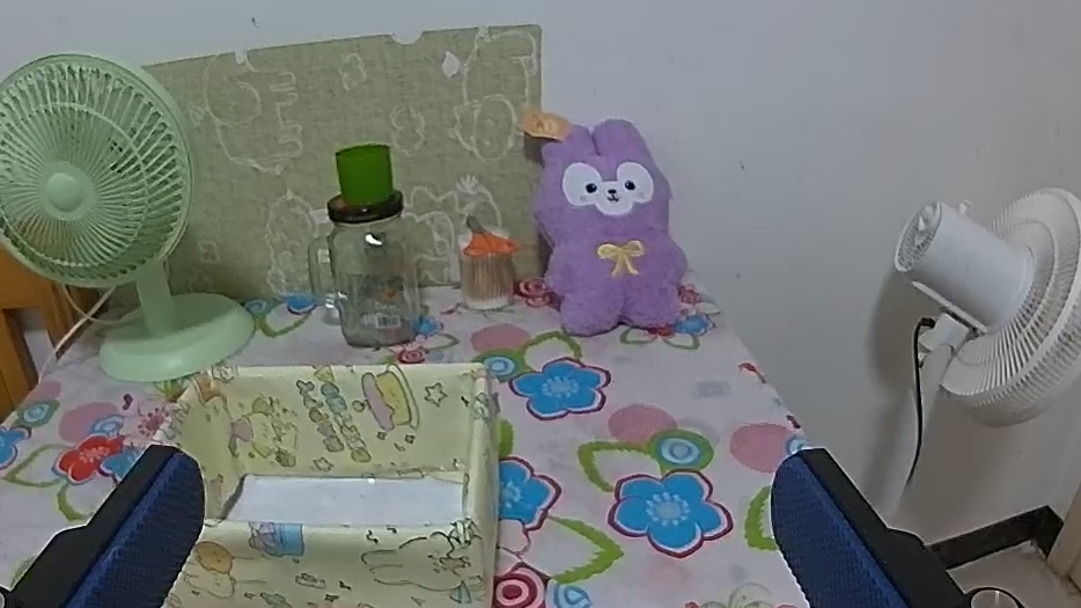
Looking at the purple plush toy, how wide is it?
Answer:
Maybe 122 mm.
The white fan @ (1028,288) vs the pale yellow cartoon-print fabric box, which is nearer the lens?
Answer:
Looks like the pale yellow cartoon-print fabric box.
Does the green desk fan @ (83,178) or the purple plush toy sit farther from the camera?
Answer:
The purple plush toy is further away.
